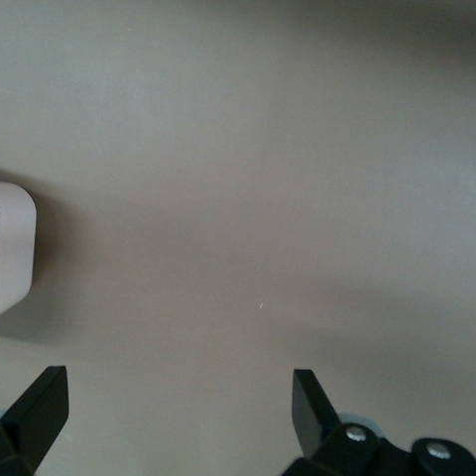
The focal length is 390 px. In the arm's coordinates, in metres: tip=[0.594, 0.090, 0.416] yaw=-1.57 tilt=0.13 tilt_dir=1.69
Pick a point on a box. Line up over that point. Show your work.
Box: pixel (9, 248)
Where the gripper would land: (237, 243)
Offset right in the picture ≈ -0.305 m
Offset up in the picture ≈ 0.004 m
Picture right, in the arm's axes = (cos(yaw), sin(yaw)) = (cos(-1.57), sin(-1.57)) = (0.001, -1.000)
Picture up, in the arm's axes = (-sin(yaw), cos(yaw)) = (1.000, 0.001)
Move = offset right × picture right + offset up × picture up = -0.305 × (0.001, -1.000) + 0.004 × (1.000, 0.001) = (0.004, 0.305) m
Target = tip + move = (0.594, 0.090) + (0.004, 0.305) = (0.598, 0.395) m
Length of the move = √(0.004² + 0.305²) = 0.305 m
Lined up already (within 0.02 m)? 0.305 ≥ 0.02, so no
